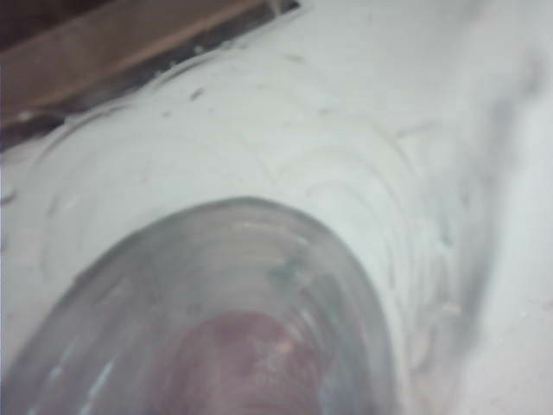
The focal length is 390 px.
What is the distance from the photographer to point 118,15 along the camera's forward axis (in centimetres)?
44.3

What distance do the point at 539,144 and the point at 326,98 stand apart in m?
0.16

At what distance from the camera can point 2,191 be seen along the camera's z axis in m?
0.35

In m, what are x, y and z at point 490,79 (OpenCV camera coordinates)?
(0.146, -0.092, 0.279)

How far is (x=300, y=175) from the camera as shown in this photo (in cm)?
27.8

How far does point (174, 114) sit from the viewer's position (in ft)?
1.18

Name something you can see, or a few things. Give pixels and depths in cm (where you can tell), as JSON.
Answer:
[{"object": "pale worktop", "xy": [346, 105], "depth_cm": 32.4}, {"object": "bottle", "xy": [232, 320]}]

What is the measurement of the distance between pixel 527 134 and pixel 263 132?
0.603 feet

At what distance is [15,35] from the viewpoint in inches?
17.30

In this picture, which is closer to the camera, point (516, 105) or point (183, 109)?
point (516, 105)

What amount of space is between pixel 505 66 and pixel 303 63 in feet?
0.57

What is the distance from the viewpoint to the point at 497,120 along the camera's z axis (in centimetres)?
25.2

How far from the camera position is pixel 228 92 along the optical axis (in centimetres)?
36.9

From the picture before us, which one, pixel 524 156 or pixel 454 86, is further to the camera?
pixel 454 86

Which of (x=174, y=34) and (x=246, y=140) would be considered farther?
(x=174, y=34)

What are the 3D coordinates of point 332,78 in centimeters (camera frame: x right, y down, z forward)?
(4.3, -11.7, 35.3)

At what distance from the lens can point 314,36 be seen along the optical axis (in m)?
0.39

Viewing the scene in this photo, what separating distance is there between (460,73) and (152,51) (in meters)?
0.35
